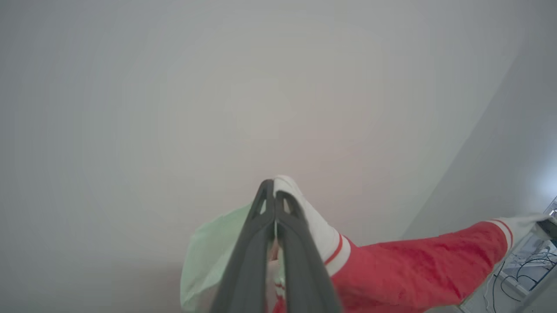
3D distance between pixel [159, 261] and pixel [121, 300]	108 millimeters
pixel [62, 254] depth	290 millimeters
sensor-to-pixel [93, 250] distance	300 millimeters
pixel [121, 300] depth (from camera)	343 millimeters
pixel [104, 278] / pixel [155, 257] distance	88 millimeters
